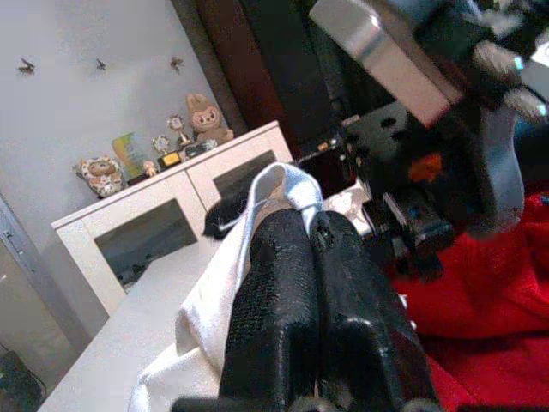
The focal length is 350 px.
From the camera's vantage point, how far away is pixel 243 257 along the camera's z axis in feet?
0.320

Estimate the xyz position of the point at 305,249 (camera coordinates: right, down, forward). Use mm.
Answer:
(6, 9, 73)

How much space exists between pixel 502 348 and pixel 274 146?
105.0 cm

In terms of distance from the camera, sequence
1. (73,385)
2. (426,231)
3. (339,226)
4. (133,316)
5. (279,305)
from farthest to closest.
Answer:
(133,316) > (73,385) > (426,231) > (339,226) > (279,305)

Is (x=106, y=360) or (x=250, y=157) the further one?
(x=250, y=157)

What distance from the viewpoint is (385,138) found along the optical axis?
5.12 inches

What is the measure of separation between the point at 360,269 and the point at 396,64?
5.8 cm

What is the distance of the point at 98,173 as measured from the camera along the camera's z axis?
3.884 ft

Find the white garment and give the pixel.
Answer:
(214, 301)

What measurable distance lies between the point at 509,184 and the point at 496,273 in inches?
3.81

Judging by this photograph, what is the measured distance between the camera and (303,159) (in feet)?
0.514

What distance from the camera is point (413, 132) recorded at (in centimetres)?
12.5

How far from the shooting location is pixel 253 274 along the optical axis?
67 millimetres

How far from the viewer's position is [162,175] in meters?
1.003

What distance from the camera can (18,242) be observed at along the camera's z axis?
1147 millimetres

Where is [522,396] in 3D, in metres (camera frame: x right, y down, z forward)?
(0.117, 0.089, 0.163)

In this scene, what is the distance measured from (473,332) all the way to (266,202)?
0.542 feet

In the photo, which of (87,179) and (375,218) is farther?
(87,179)
